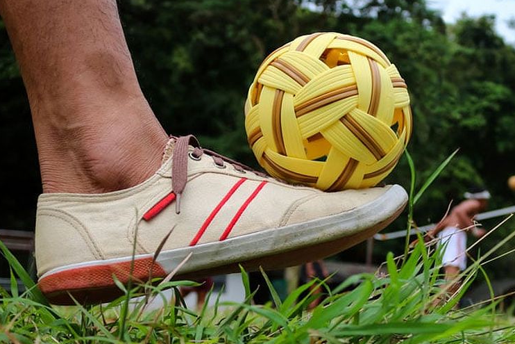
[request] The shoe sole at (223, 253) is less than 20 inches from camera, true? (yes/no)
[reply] No
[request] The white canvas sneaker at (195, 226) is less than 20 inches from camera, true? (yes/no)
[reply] No
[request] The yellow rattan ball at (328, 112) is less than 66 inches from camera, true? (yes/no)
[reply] Yes
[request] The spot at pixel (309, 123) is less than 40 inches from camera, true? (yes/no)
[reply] Yes
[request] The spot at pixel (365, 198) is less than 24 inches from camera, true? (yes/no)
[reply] No
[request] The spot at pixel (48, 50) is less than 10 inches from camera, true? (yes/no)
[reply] No
